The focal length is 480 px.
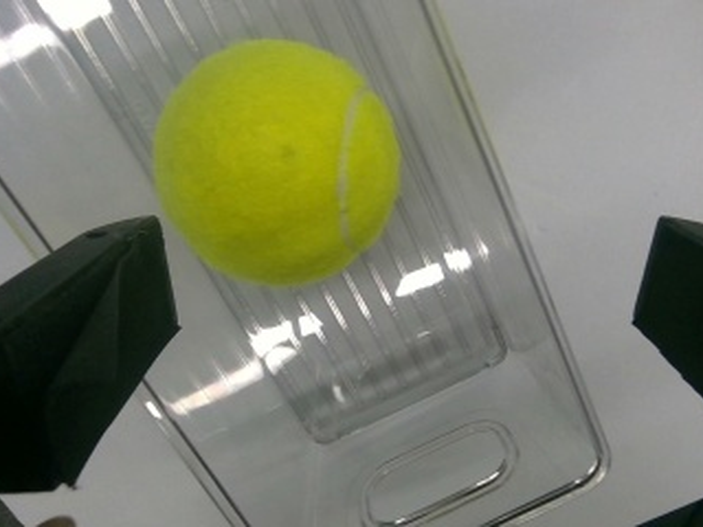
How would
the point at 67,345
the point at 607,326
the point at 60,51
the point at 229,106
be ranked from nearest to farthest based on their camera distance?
the point at 67,345 < the point at 229,106 < the point at 60,51 < the point at 607,326

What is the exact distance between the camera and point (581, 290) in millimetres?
192

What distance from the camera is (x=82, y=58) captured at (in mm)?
162

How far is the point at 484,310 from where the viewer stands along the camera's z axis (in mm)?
192

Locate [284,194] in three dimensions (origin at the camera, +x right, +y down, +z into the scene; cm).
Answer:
(-1.5, -1.6, 11.0)

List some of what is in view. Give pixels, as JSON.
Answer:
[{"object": "clear plastic tray", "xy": [532, 319]}]

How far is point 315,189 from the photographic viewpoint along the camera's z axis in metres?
0.111

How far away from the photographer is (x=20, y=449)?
0.060 meters

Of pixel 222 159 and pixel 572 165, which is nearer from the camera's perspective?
pixel 222 159

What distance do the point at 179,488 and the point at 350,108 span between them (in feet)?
0.590

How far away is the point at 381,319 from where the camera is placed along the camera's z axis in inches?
7.52

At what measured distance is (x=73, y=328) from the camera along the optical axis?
0.065 metres

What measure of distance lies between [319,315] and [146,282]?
0.111 meters

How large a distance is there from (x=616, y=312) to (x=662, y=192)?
0.174 ft

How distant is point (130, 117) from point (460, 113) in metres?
0.115

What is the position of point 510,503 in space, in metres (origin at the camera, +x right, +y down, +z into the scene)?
(0.047, 0.070, 0.135)

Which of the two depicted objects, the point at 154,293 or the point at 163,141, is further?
the point at 163,141

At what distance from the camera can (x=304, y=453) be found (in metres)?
0.207
